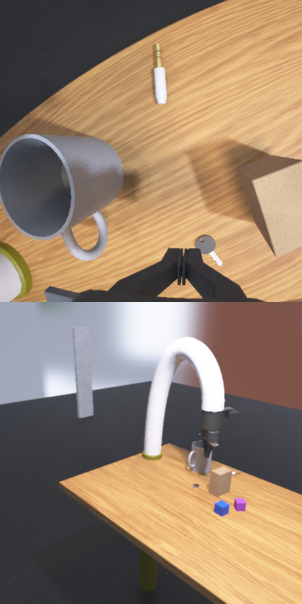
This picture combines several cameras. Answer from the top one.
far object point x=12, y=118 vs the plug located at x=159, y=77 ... Point x=12, y=118.
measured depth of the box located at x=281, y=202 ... 15.4 centimeters.
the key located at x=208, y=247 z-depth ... 24.9 centimeters.
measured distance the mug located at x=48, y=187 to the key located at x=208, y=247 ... 18.7 centimeters.
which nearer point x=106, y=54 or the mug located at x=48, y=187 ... The mug located at x=48, y=187.
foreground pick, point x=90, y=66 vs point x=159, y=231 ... Point x=159, y=231.
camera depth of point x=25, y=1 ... 122.6 centimeters.
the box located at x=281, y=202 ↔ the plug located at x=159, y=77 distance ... 17.0 centimeters.
